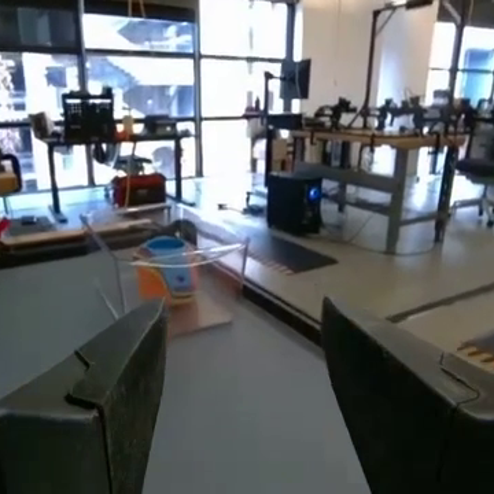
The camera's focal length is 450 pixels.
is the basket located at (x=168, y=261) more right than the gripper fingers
No.
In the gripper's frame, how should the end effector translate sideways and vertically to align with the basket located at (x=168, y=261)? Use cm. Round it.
left by 6, down by 14
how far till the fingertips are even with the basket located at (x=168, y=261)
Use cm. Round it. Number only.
38
